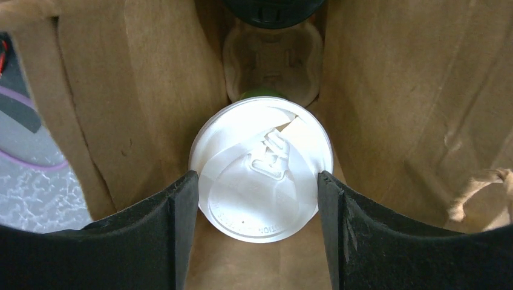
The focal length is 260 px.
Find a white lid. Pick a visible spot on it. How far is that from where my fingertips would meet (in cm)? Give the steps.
Where the fingertips would meet: at (258, 176), depth ≈ 15.0 cm
White lid: at (257, 163), depth ≈ 14.7 cm
Ahead = object depth − fingertip depth = 14.7 − 15.0 = -0.3 cm
Right of the fingertips ≈ -0.1 cm
Down from the fingertips ≈ -0.7 cm
Distance = √(ahead² + right² + down²) = √((-0.3)² + (-0.1)² + (-0.7)²) = 0.8 cm
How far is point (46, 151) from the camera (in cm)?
35.8
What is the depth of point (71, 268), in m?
0.051
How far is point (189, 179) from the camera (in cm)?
12.7
